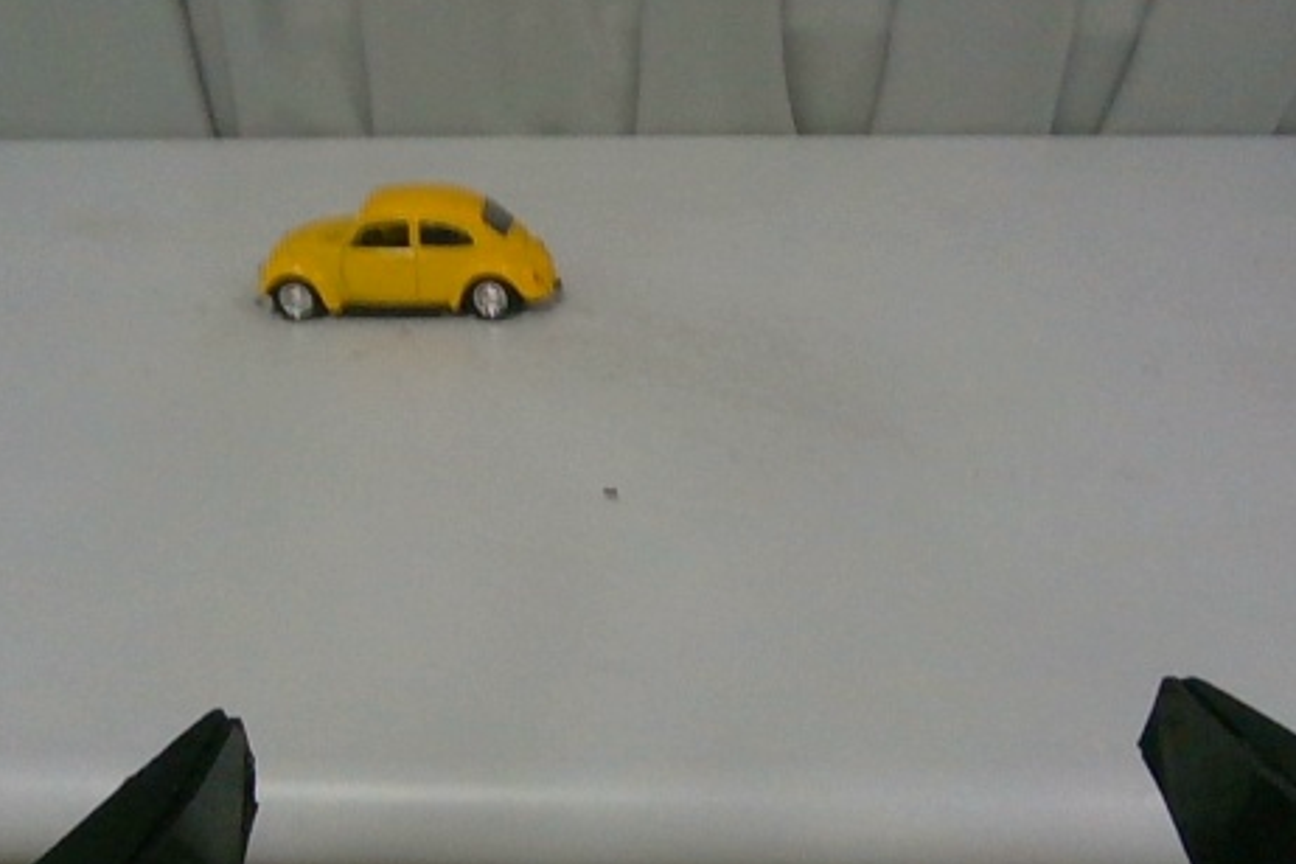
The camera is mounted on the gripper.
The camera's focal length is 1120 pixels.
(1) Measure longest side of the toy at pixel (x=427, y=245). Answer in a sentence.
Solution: I make the toy at pixel (x=427, y=245) about 4.7 inches.
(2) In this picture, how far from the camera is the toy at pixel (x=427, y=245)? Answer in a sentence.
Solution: I'd say 18.7 inches.
